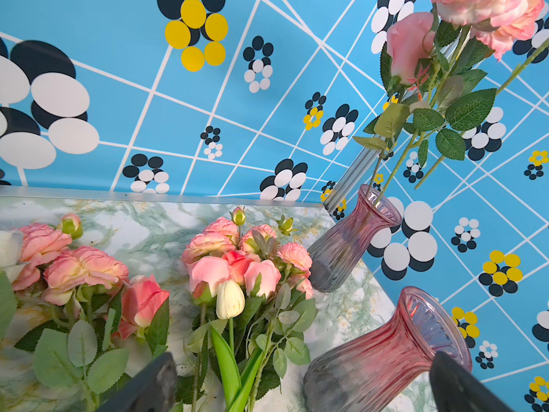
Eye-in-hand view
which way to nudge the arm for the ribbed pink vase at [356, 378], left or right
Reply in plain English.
The ribbed pink vase at [356, 378] lies to the gripper's right.

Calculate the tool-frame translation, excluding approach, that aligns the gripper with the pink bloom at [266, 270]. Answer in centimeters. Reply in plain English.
The alignment correction needed for the pink bloom at [266, 270] in gripper coordinates is 4.7 cm left and 15.2 cm down.

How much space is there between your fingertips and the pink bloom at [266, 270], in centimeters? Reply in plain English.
The straight-line distance between the gripper tips and the pink bloom at [266, 270] is 29.9 cm.

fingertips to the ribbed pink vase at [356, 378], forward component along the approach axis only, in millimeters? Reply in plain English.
Along the tool axis, the ribbed pink vase at [356, 378] sits beyond the tool tip by 142 mm.

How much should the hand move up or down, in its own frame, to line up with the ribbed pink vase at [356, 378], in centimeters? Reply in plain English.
For the arm to point straight at the ribbed pink vase at [356, 378], its up/down shift in the gripper frame is 22.4 cm down.

